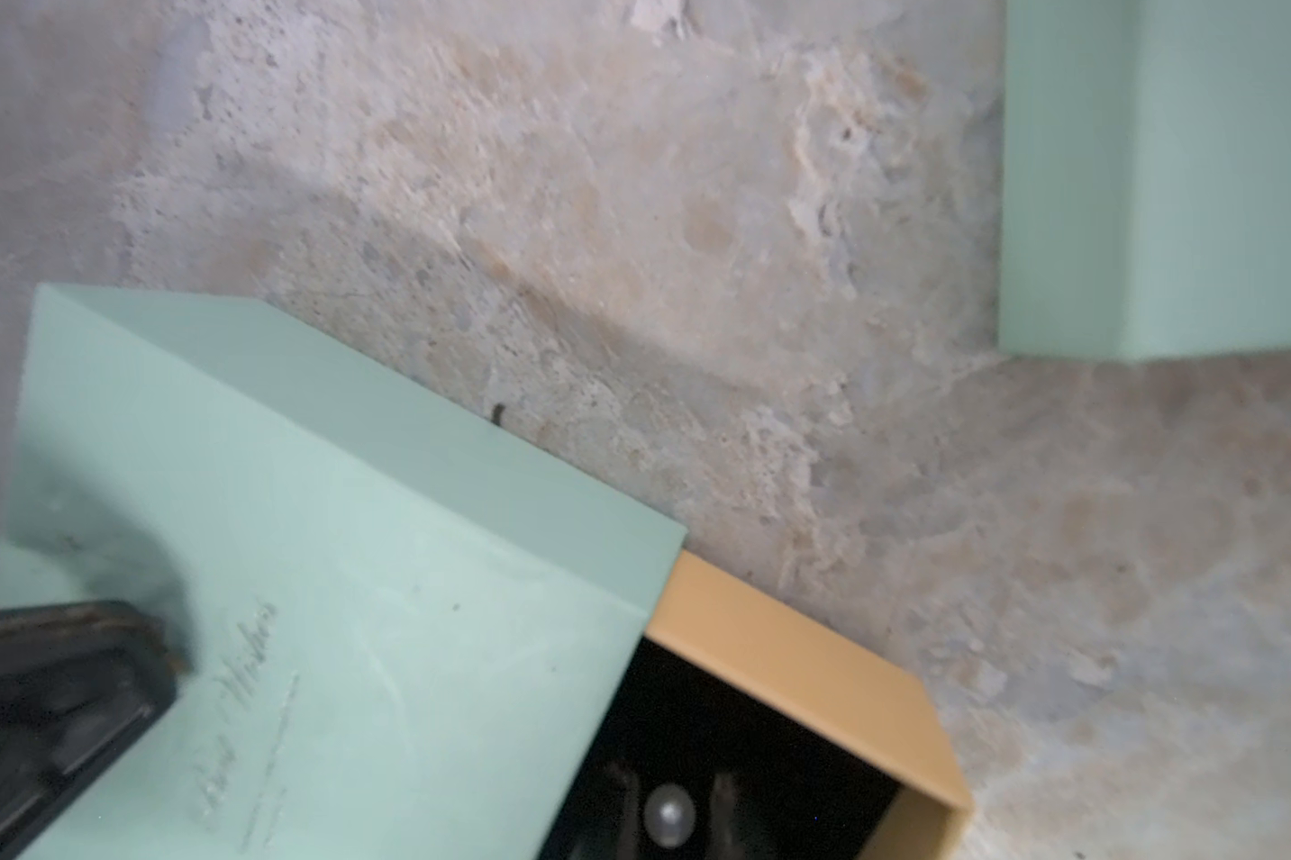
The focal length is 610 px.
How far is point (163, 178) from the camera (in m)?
0.115
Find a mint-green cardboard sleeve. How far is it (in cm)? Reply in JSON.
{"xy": [403, 589], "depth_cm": 8.3}
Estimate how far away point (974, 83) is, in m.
0.091
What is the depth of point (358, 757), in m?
0.089
